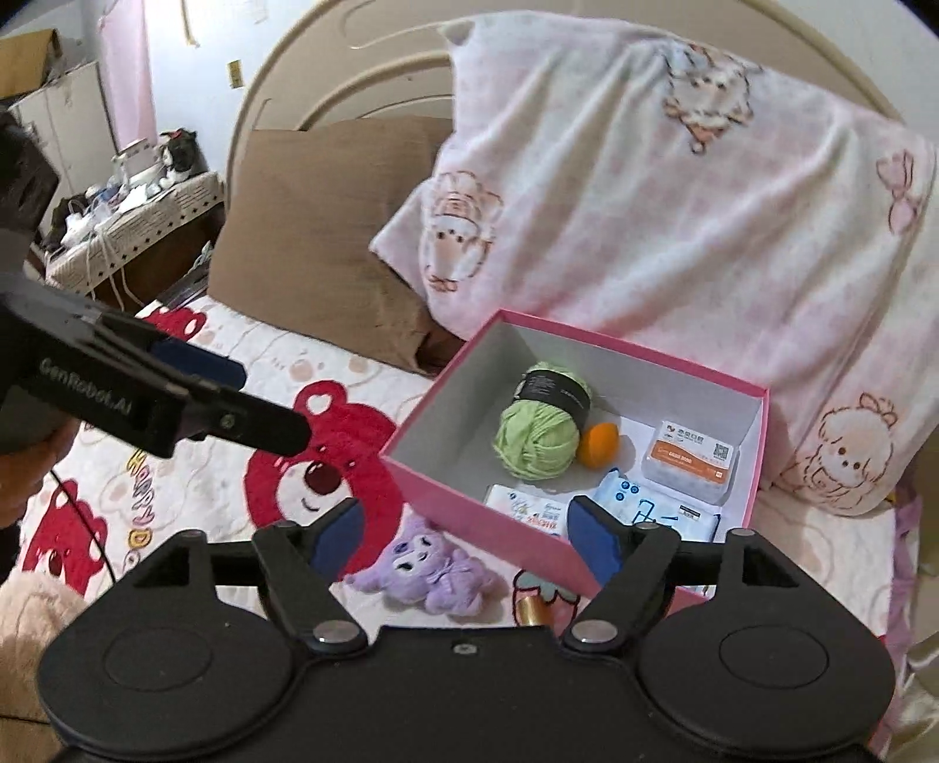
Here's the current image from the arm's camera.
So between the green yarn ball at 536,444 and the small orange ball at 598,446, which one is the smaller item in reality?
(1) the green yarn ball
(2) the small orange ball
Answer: 2
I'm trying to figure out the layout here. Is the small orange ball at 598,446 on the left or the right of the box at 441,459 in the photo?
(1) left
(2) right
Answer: 2
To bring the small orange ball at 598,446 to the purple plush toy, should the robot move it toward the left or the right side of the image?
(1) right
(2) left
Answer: 2
